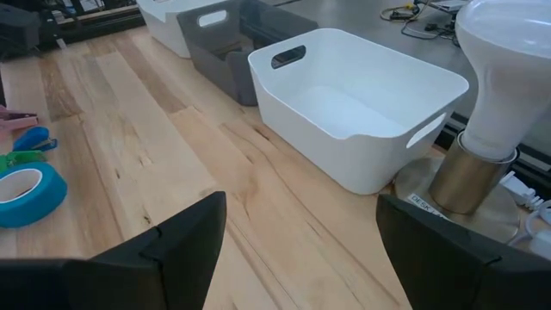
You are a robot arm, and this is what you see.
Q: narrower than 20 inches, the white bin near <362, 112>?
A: yes
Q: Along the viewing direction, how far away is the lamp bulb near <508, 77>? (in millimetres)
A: 143 millimetres
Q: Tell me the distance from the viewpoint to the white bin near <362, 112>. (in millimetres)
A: 363 millimetres
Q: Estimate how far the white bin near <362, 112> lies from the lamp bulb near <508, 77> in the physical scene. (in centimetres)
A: 22.0 centimetres
